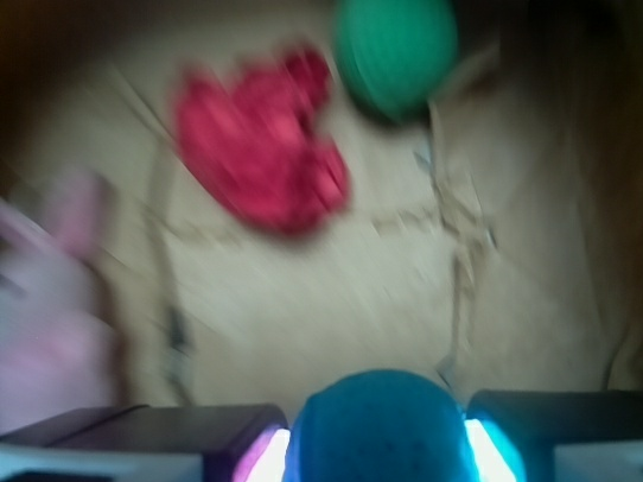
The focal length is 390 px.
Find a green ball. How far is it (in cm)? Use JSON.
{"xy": [396, 54], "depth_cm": 11.7}
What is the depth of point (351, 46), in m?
0.117
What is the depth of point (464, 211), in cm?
14.8
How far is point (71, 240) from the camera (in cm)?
13.1
